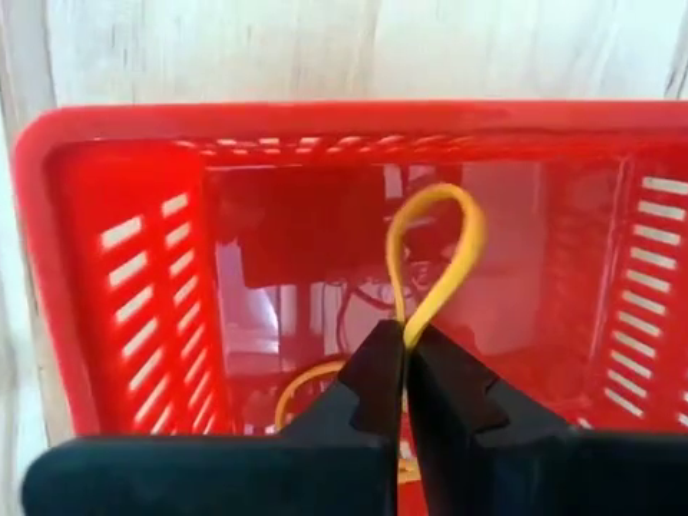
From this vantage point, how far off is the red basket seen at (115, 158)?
3 inches
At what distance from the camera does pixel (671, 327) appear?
5 inches
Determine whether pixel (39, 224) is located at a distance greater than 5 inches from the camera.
no
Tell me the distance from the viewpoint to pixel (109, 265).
3 inches
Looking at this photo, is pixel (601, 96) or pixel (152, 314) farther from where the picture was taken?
pixel (601, 96)
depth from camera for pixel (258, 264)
5 inches
